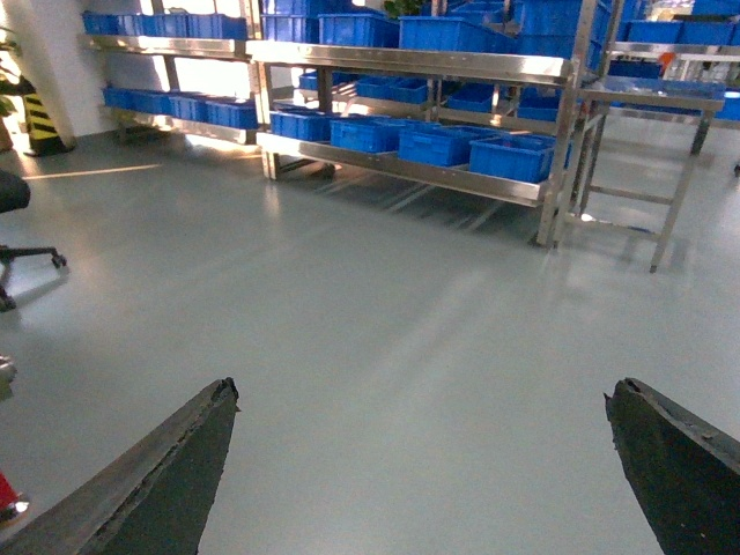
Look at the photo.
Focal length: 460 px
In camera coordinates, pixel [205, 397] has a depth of 9.0 cm.
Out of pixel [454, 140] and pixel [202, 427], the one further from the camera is pixel [454, 140].
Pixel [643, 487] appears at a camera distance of 8.9 cm.
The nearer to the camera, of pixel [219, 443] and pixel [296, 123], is pixel [219, 443].
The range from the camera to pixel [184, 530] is 8.0 cm.
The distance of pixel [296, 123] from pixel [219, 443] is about 296.3 cm.
